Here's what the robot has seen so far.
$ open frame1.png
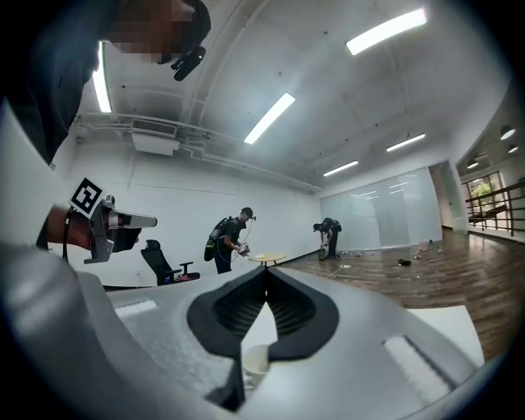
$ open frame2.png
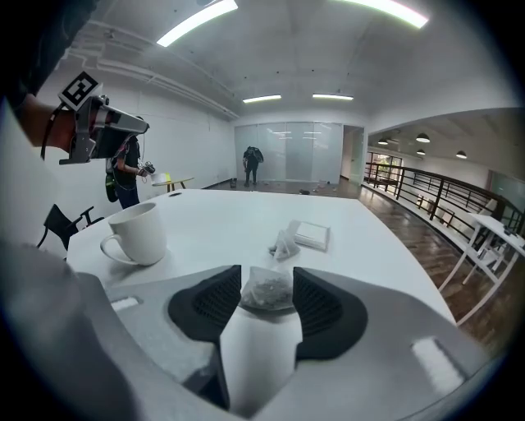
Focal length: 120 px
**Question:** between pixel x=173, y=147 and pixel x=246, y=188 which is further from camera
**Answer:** Pixel x=246, y=188

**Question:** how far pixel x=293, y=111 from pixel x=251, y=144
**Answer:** 1.99 m

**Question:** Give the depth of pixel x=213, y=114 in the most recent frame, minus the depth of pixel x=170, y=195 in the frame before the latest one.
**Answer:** 1.20 m

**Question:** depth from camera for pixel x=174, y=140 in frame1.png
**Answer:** 1.86 m

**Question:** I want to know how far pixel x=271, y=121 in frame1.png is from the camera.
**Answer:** 1.68 m

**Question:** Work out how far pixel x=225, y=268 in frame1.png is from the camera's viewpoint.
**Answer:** 1.76 m

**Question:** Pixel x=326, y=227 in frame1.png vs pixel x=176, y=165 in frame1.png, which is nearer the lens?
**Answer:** Pixel x=176, y=165 in frame1.png

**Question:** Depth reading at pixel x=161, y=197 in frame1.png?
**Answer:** 2.06 m

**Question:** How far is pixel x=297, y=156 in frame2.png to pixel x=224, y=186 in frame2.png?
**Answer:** 2.83 m

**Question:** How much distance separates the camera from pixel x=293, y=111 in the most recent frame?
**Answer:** 3.77 m

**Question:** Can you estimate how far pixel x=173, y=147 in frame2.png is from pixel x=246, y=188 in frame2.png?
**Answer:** 2.23 m

